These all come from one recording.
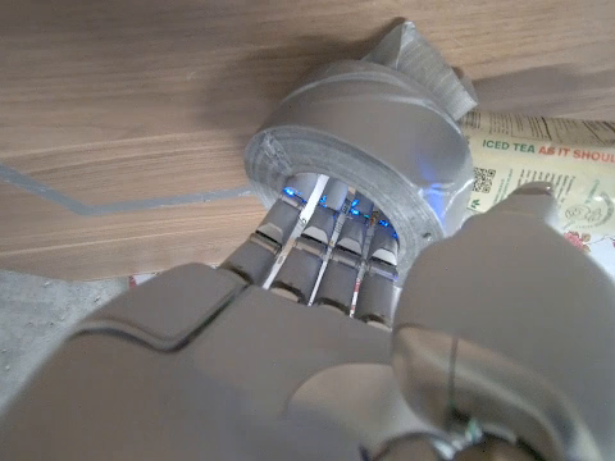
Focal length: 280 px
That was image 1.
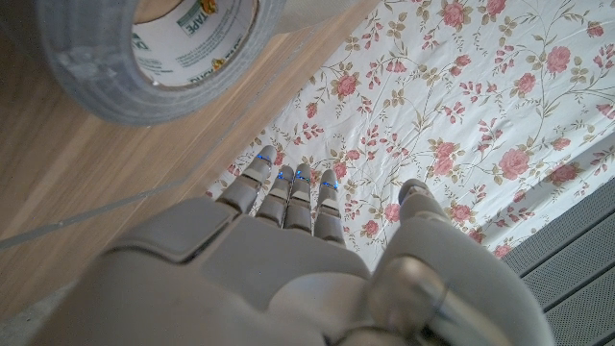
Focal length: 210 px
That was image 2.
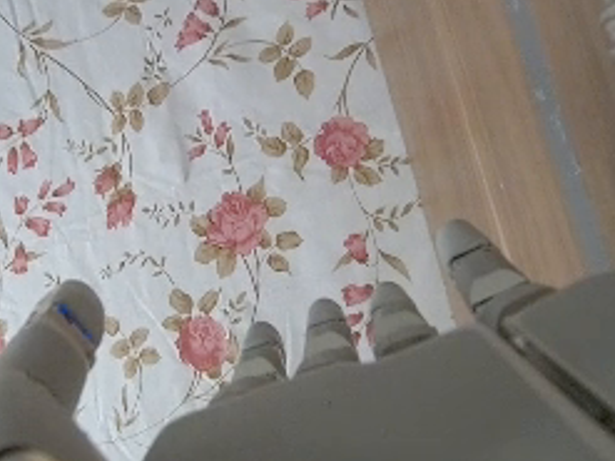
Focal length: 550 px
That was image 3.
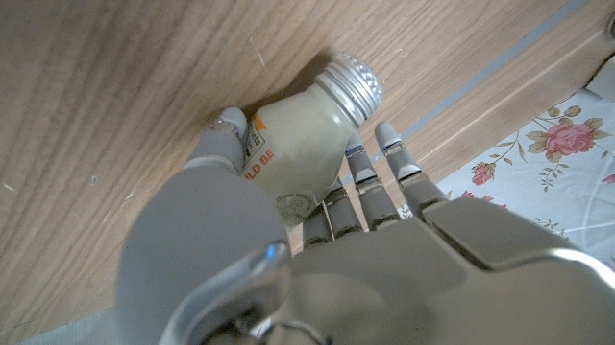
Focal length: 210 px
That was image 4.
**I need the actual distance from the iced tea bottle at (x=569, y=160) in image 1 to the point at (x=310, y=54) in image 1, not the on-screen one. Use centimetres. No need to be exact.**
It comes to 16 centimetres.

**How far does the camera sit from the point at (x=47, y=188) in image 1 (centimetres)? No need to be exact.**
Roughly 28 centimetres.

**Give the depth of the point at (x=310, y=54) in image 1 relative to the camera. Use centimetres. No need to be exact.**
It's 16 centimetres away.

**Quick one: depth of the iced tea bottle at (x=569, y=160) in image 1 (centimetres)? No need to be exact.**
It's roughly 14 centimetres from the lens.

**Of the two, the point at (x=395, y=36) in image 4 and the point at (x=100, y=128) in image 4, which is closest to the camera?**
The point at (x=100, y=128) in image 4, I think.

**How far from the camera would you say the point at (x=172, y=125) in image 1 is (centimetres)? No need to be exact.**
Approximately 21 centimetres.

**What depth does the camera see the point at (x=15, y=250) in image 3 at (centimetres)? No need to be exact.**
52 centimetres, roughly.

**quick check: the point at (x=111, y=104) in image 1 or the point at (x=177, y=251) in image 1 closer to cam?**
The point at (x=111, y=104) in image 1 is closer to the camera.

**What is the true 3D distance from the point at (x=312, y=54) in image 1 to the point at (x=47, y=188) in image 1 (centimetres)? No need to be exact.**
I get 25 centimetres.

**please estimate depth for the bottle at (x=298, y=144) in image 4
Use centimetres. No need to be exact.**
Its depth is about 10 centimetres.

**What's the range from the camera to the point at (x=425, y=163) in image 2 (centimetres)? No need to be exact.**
Looks like 69 centimetres.

